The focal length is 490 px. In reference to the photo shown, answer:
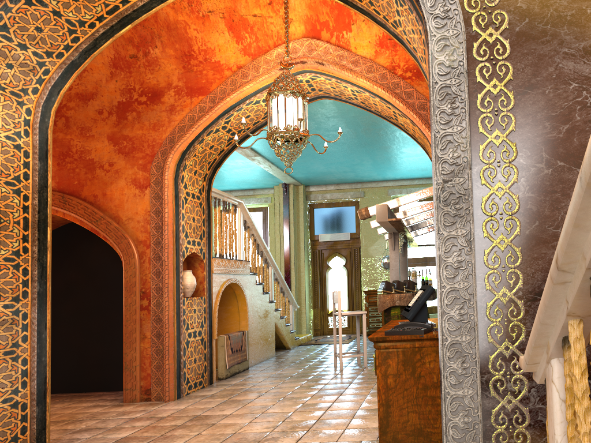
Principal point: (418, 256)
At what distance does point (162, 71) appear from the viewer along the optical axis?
6.72m

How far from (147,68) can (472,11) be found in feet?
17.7

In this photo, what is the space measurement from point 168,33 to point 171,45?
0.51ft

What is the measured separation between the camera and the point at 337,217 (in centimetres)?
1460

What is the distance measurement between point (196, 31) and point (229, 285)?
4197 mm

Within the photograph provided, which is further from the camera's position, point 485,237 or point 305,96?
point 305,96

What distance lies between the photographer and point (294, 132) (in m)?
5.50

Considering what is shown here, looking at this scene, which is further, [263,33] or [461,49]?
[263,33]

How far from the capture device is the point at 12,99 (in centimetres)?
419

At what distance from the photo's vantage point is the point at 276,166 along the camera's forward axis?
1197cm

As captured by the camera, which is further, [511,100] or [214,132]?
[214,132]

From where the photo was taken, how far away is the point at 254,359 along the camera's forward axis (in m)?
9.32

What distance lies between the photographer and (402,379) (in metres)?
3.26

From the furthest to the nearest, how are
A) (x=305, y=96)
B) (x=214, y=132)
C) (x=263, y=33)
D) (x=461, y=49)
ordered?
(x=214, y=132), (x=263, y=33), (x=305, y=96), (x=461, y=49)

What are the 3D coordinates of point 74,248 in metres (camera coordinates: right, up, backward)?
(-5.22, 0.12, -7.55)

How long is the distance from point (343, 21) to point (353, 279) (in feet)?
29.2

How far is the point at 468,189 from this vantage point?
3.12 metres

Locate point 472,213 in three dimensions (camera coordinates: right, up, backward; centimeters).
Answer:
(37, 28, -312)

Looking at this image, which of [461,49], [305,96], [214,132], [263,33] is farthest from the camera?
[214,132]

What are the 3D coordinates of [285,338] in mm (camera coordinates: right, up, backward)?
(-2894, -1870, -11184)

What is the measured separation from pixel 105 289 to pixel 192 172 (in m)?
2.27

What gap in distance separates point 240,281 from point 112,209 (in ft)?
8.55

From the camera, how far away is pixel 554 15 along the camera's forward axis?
3248 millimetres
